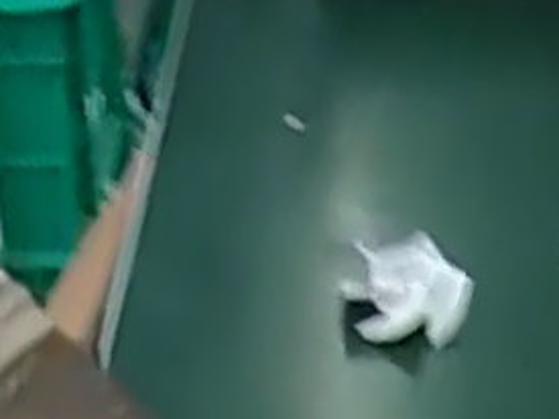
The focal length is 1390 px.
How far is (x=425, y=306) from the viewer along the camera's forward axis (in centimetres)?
52.2

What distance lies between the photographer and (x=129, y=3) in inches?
32.65

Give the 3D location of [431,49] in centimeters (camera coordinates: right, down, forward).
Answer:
(8.8, -9.2, 79.9)

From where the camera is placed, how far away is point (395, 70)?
82.9cm

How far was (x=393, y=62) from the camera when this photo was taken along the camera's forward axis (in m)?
0.824

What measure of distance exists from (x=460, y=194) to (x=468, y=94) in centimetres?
8.0

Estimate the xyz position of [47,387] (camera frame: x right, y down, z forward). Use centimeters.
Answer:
(-6.3, 4.9, 38.9)

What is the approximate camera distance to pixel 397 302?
20.31 inches

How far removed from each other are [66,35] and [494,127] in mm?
301

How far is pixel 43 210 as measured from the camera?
675 mm

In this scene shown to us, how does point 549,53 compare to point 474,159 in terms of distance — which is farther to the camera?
point 474,159

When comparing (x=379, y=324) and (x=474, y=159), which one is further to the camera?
(x=474, y=159)

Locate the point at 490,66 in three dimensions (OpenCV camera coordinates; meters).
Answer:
(0.123, -0.083, 0.799)

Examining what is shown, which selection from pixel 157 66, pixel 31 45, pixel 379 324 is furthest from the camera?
pixel 157 66

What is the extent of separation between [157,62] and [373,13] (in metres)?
0.136

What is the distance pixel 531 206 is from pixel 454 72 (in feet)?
0.353

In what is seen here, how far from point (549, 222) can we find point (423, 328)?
0.370 m

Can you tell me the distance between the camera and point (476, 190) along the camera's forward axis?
34.33 inches

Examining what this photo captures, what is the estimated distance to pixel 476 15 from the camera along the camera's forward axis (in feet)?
2.509

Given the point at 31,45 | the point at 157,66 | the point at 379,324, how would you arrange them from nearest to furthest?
the point at 379,324, the point at 31,45, the point at 157,66

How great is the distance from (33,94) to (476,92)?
29.2 cm

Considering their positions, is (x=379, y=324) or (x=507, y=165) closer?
(x=379, y=324)

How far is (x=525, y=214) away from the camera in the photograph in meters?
0.860
